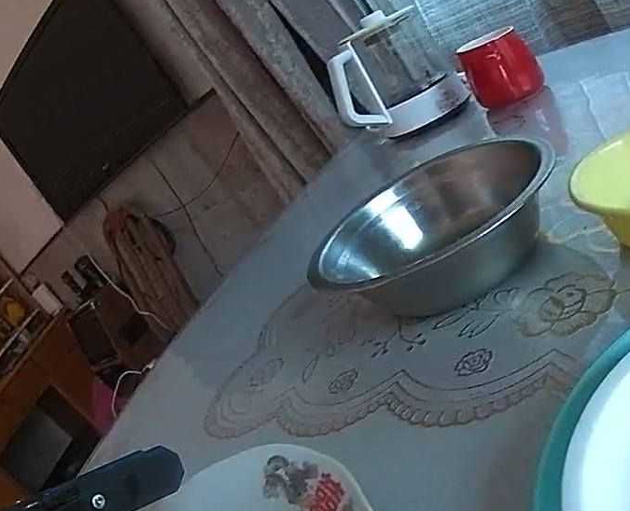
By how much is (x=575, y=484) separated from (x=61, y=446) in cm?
330.7

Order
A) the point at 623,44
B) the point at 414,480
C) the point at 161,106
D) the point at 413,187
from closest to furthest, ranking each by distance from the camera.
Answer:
1. the point at 414,480
2. the point at 413,187
3. the point at 623,44
4. the point at 161,106

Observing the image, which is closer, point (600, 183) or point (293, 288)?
point (600, 183)

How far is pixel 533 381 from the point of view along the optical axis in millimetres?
247

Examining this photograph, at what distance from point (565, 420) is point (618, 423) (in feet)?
0.106

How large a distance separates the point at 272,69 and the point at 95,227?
1.316m

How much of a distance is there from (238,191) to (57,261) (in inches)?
50.43

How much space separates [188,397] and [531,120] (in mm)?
439

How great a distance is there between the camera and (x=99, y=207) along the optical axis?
217.3cm

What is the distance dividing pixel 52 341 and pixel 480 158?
2.774 meters

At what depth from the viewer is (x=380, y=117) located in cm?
76.9

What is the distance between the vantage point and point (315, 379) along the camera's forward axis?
0.375 meters

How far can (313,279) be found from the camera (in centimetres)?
37.3

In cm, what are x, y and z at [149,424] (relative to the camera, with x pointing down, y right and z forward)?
(14.8, -16.0, 51.0)

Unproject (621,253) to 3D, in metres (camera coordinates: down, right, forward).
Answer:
(-0.008, 0.168, 0.289)

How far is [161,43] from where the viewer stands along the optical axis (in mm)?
1574

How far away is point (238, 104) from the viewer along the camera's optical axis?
1.449 meters

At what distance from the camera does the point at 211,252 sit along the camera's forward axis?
6.559ft

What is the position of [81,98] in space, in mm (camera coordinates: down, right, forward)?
(-573, -810, 1820)

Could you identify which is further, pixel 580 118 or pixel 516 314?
pixel 580 118

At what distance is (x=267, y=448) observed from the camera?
264mm

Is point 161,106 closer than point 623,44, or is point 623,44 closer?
point 623,44

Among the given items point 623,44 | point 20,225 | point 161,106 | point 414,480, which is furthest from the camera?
point 20,225
